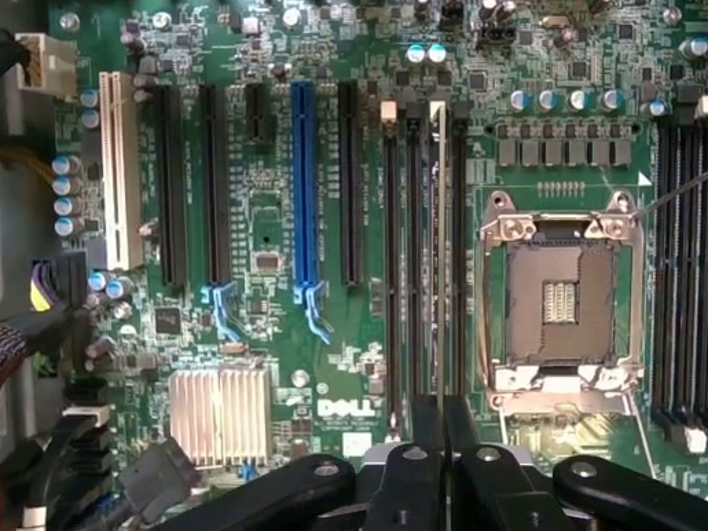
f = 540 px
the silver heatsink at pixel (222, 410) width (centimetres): 4.6
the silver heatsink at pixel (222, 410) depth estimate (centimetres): 24.6
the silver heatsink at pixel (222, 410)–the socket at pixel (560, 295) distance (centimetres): 16.4
